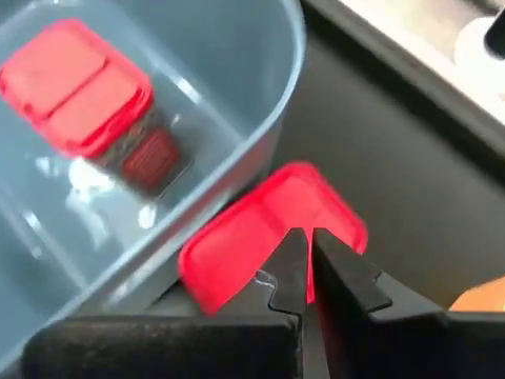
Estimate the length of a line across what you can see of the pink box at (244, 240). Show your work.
Real size ≈ 6.8 cm
Edges: (179, 268), (344, 200)
Apparent size = √((344 − 179)² + (268 − 200)²) = 178 px
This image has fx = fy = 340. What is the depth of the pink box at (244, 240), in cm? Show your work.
Depth = focal length × real size ÷ apparent size = 340 × 6.8 ÷ 178 = 13.0 cm
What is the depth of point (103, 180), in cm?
22.4
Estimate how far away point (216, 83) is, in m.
0.230
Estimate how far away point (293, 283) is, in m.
0.068
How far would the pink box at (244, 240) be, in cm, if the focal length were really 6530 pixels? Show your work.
Depth = focal length × real size ÷ apparent size = 6530 × 6.8 ÷ 178 = 249.5 cm
